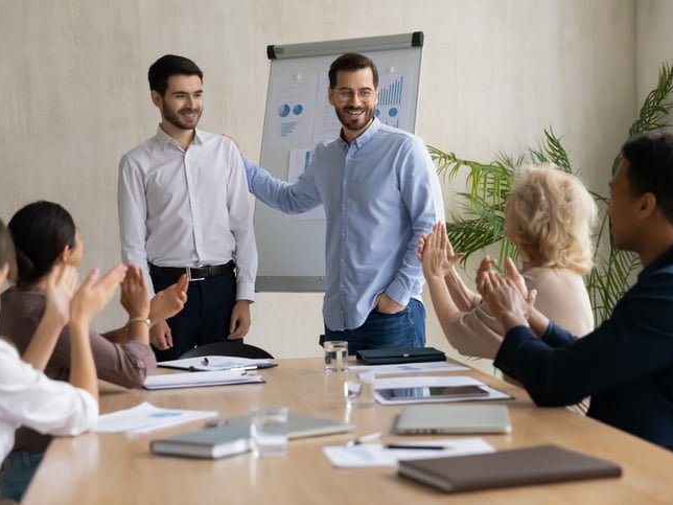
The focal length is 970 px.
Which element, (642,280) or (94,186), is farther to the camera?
(94,186)

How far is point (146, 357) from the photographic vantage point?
111 inches

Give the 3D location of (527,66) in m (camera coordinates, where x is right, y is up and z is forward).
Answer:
(1.18, 1.15, 6.01)

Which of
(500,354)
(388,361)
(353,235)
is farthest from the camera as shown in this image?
(353,235)

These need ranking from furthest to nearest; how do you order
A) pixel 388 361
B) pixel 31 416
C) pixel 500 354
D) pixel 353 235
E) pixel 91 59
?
pixel 91 59
pixel 353 235
pixel 388 361
pixel 500 354
pixel 31 416

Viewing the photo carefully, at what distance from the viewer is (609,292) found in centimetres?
573

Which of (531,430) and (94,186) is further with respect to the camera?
(94,186)

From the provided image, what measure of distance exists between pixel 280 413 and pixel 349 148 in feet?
8.23

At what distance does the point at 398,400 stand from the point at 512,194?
0.98 meters

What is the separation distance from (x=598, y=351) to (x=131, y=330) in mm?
1447

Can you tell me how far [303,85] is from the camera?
513 centimetres

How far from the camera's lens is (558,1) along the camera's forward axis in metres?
6.00

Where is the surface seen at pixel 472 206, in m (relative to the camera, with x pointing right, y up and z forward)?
(0.82, 0.28, 5.82)

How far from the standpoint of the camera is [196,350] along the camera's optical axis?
3760 mm

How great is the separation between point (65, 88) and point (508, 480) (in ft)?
15.4

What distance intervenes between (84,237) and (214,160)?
5.00ft

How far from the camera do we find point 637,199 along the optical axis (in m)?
2.32

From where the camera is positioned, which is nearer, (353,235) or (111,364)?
(111,364)

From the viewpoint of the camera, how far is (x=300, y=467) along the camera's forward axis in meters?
1.80

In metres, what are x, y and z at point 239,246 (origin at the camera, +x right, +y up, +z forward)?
(-0.46, 0.03, 4.57)

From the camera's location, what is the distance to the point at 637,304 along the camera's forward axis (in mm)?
2131

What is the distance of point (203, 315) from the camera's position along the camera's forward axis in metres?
4.38

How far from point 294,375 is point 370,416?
2.68 ft
